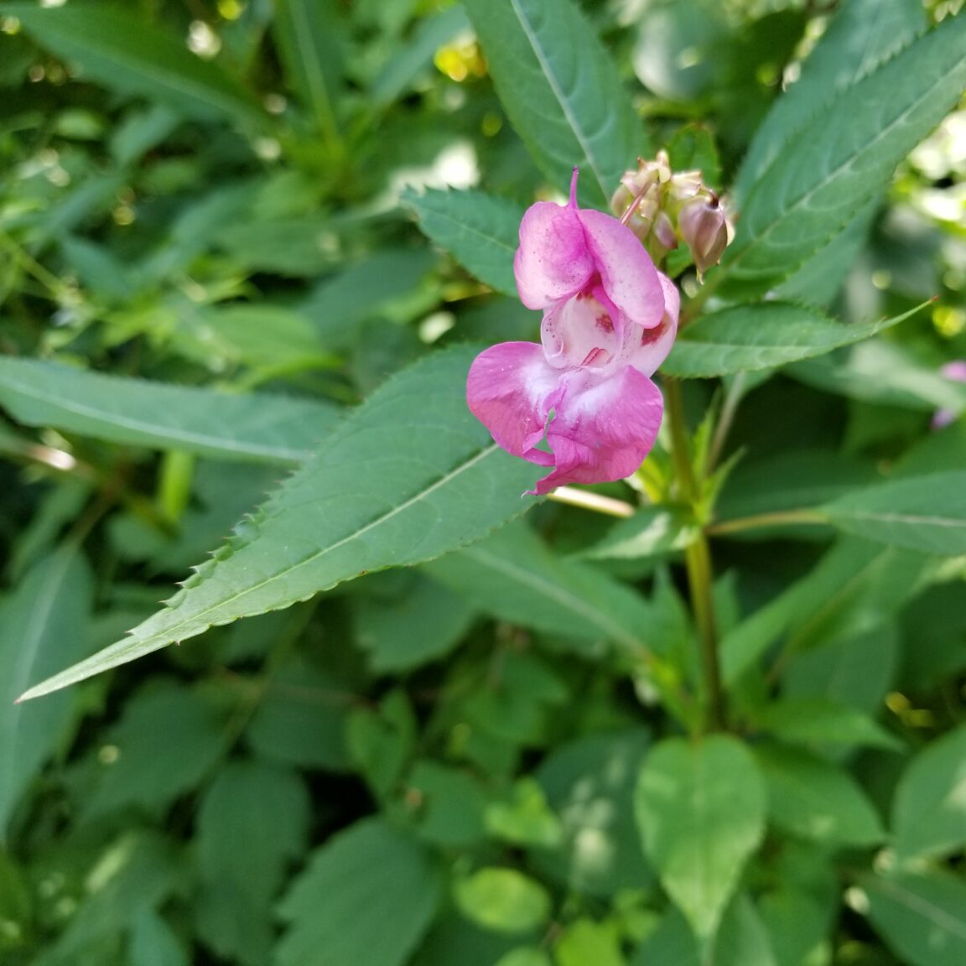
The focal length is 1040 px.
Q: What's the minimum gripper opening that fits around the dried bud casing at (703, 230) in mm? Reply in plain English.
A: The span of the dried bud casing at (703, 230) from edge to edge is 6 millimeters.
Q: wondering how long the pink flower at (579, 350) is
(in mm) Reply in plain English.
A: From one end to the other, the pink flower at (579, 350) is roughly 36 millimeters.
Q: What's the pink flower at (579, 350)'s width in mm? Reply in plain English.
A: To fit around the pink flower at (579, 350), the fingers should spread 21 millimeters.
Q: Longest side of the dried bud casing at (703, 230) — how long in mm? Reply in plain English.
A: The longest side of the dried bud casing at (703, 230) is approximately 10 millimeters.
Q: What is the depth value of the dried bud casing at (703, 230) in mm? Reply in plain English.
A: The dried bud casing at (703, 230) sits 127 millimeters from the camera.
